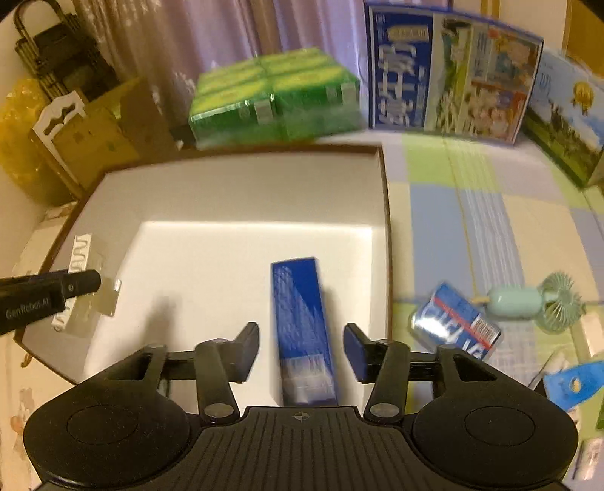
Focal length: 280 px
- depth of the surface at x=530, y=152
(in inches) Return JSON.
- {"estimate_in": 14.7}
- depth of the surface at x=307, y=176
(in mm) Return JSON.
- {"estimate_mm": 276}
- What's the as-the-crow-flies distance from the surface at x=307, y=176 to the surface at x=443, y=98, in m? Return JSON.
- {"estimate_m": 0.287}
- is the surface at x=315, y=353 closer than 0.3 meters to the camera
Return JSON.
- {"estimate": true}
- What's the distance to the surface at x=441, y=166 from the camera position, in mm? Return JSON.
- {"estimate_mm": 373}
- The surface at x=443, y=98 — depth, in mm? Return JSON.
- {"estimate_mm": 350}
